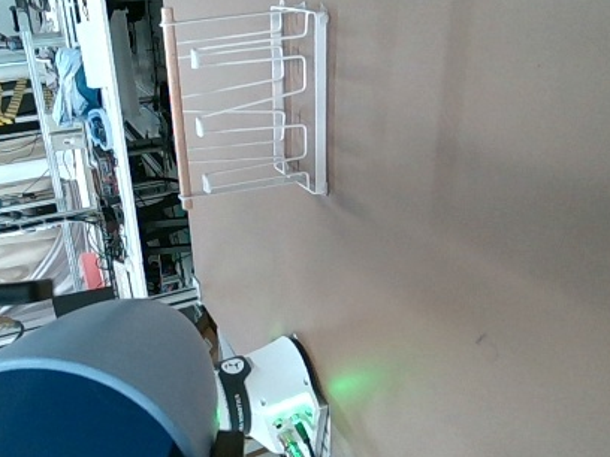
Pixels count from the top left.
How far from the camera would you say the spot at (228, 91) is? 94.4 cm
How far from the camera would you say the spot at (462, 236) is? 53.0 cm
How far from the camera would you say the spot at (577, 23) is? 38.8 cm
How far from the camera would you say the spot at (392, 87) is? 58.2 cm
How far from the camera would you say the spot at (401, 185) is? 60.2 cm
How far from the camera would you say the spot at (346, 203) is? 71.6 cm
